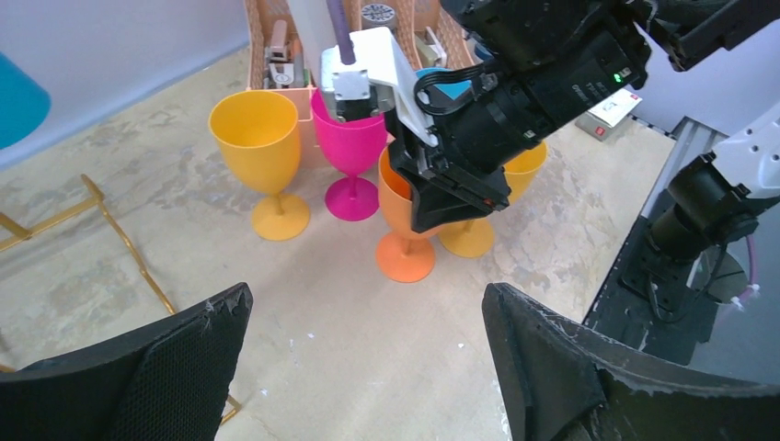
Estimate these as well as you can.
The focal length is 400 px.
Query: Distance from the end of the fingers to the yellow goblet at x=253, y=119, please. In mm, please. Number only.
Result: 330
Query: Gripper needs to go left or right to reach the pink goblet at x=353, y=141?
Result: left
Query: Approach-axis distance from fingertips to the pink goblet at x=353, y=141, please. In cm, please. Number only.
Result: 24.6
